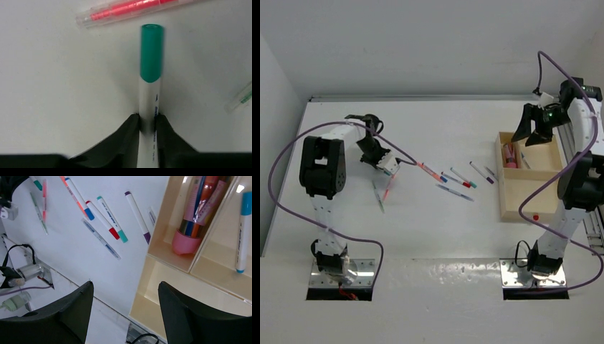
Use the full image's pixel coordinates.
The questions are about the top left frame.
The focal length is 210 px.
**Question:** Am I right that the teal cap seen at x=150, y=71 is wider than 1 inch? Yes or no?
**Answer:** no

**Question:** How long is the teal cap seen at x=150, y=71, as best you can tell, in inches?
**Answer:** 1.3 inches

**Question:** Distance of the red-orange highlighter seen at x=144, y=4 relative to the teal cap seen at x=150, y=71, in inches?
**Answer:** 1.4 inches

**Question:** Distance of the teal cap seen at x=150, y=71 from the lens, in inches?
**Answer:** 4.7 inches

